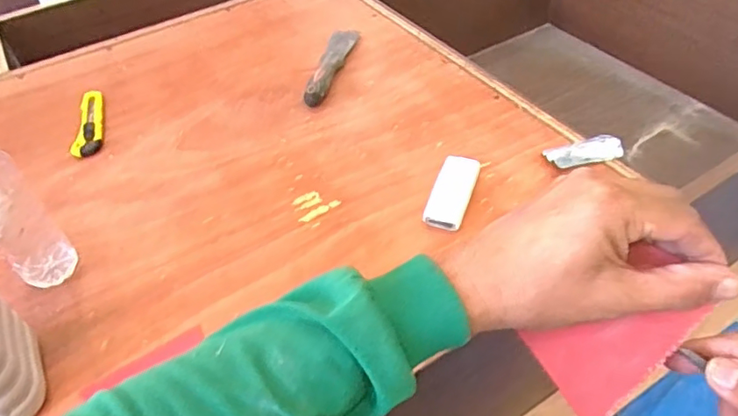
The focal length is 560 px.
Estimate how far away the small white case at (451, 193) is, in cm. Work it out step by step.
Opposite edges: (464, 157), (438, 228)
True size across the view ≈ 8.5 cm
Size in pixels = √((464 - 438)² + (228 - 157)²) = 76 px
Depth = focal length · true size / size in pixels = 560 · 8.5 / 76 = 62.6 cm
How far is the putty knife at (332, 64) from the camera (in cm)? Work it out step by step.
Opposite edges: (350, 29), (306, 104)
True size across the view ≈ 12.9 cm
Size in pixels = √((350 - 306)² + (104 - 29)²) = 87 px
Depth = focal length · true size / size in pixels = 560 · 12.9 / 87 = 83.0 cm
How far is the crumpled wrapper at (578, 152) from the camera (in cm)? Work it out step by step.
Opposite edges: (549, 162), (622, 143)
True size across the view ≈ 9.0 cm
Size in pixels = √((622 - 549)² + (162 - 143)²) = 75 px
Depth = focal length · true size / size in pixels = 560 · 9.0 / 75 = 67.2 cm
